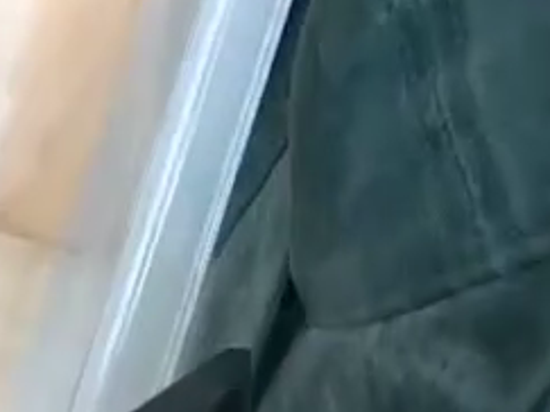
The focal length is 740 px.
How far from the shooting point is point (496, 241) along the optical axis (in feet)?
0.324

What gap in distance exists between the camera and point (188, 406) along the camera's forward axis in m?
0.083

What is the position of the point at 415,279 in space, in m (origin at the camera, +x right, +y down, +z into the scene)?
(0.021, 0.011, 0.108)

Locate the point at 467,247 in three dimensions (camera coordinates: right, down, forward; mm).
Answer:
(27, 6, 102)

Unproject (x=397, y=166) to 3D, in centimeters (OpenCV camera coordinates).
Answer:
(1.9, -0.6, 11.0)

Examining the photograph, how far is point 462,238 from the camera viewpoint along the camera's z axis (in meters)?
0.103

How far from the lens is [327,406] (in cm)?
11.8

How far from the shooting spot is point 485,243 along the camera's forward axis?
100 mm

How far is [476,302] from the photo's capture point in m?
0.101

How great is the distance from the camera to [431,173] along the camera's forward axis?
0.349ft

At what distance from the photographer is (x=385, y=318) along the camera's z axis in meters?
0.111

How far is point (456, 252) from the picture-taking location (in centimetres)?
10.3
